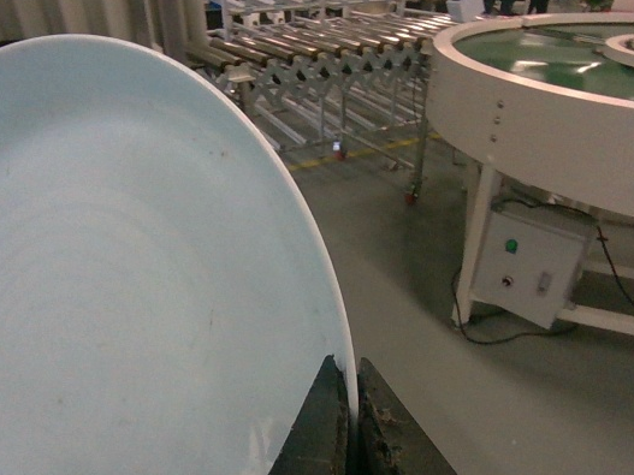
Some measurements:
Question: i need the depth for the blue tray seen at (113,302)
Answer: around 127 mm

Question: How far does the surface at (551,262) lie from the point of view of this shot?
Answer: around 1343 mm

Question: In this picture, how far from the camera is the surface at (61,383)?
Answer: around 129 mm

